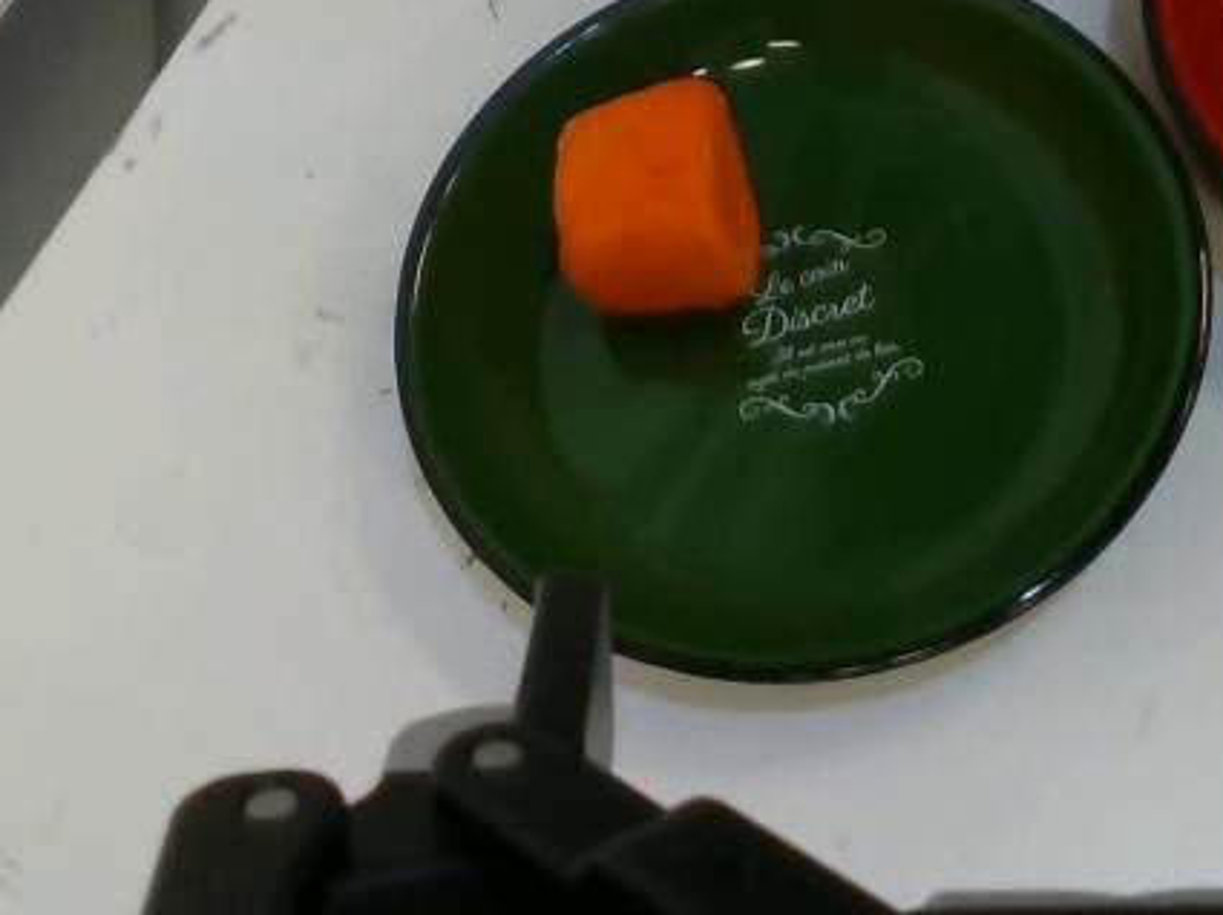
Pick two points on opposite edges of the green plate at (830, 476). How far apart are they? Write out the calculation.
Physical size ~ 22.3 cm
Opposite edges: (398, 317), (1207, 317)
Apparent size = 1207 - 398 = 809 px
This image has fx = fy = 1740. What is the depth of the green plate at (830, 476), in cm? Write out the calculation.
Depth = focal length * physical size / apparent size = 1740 * 22.3 / 809 = 48.0 cm
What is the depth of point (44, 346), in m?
0.55
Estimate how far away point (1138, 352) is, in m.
0.47
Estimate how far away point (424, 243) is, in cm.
51.0
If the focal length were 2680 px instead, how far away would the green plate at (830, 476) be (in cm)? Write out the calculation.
Depth = focal length * physical size / apparent size = 2680 * 22.3 / 809 = 73.9 cm
